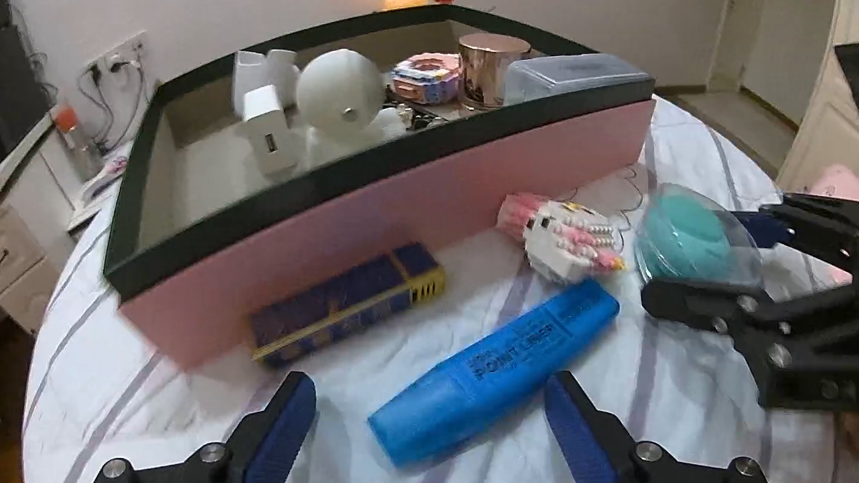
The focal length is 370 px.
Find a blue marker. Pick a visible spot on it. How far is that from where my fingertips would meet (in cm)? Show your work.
Where the fingertips would meet: pixel (425, 374), depth ~ 13.1 cm
Blue marker: pixel (473, 388), depth ~ 10.7 cm
Ahead = object depth - fingertip depth = 10.7 - 13.1 = -2.4 cm
Right of the fingertips ~ 1.4 cm
Down from the fingertips ~ -0.2 cm
Distance = sqrt(ahead**2 + right**2 + down**2) = sqrt((-2.4)**2 + 1.4**2 + (-0.2)**2) = 2.8 cm
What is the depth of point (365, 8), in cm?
103.2
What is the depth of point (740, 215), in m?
0.136
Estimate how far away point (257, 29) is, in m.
0.918
